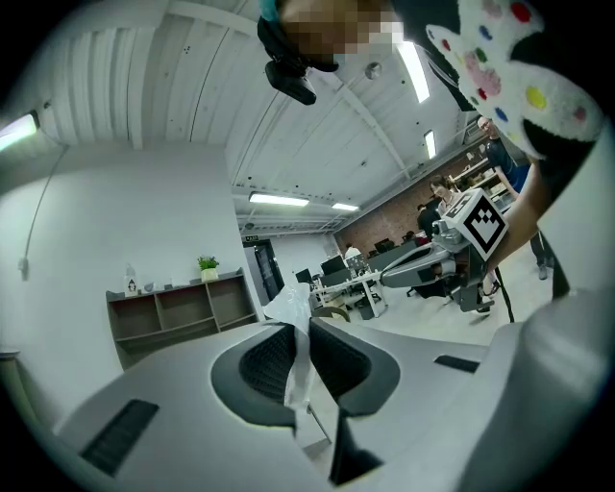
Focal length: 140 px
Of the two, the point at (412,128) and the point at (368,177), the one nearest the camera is the point at (412,128).
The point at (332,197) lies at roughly three hundred ninety-five centimetres from the camera.
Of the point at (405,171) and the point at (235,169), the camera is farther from the point at (405,171).
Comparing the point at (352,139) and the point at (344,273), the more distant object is the point at (344,273).
